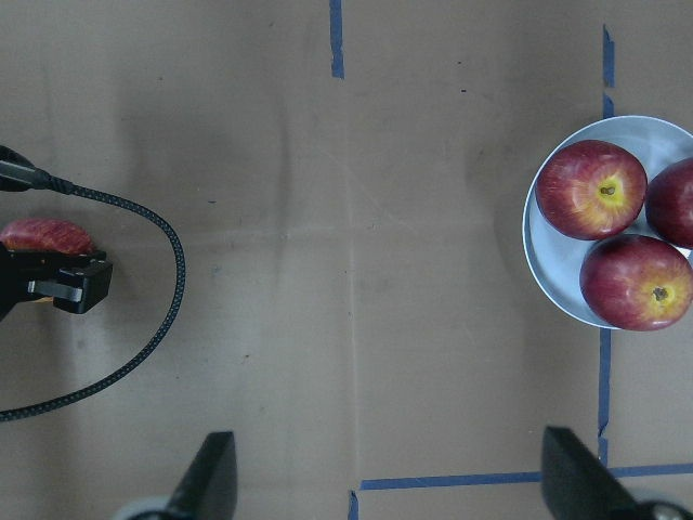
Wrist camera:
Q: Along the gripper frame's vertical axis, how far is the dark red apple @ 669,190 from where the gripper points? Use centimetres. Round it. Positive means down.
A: -9
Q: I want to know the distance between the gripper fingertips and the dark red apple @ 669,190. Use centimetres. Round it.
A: 36
